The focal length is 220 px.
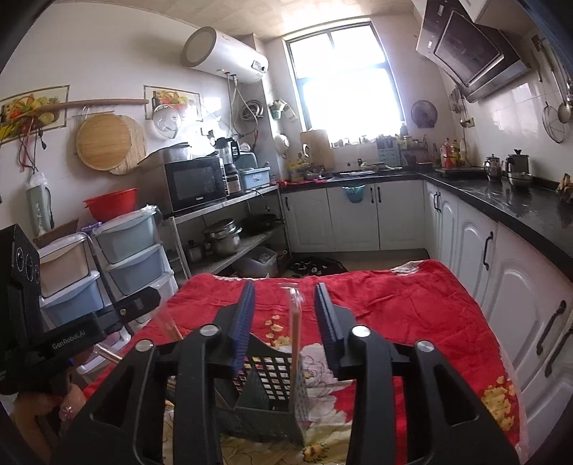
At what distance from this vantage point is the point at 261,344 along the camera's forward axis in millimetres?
219

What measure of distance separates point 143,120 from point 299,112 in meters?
1.66

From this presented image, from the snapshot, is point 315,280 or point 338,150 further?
point 338,150

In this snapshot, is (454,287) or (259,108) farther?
(259,108)

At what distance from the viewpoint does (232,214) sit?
192.9 cm

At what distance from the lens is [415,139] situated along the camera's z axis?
1729mm

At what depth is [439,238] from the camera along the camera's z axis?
1123mm

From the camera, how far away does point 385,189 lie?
1.58 m

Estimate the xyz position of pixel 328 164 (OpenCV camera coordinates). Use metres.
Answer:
(0.457, -0.746, 2.194)

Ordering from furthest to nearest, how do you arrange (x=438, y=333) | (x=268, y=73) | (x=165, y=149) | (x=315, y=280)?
(x=268, y=73), (x=165, y=149), (x=315, y=280), (x=438, y=333)

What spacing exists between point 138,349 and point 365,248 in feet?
6.34

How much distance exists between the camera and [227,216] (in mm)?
1876

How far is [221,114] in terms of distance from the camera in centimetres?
177.9

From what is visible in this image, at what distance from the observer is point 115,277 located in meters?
0.73

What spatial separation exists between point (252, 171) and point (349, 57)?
1822mm

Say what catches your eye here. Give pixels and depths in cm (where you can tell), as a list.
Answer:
- black counter (501, 200)
- window (344, 79)
- microwave (195, 184): 109.7 cm
- black perforated utensil holder (272, 386): 23.7 cm
- red floral cloth (412, 308): 37.2 cm

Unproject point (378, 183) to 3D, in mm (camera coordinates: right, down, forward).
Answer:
(741, -411, 1588)

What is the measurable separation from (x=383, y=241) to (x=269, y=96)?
6.140ft
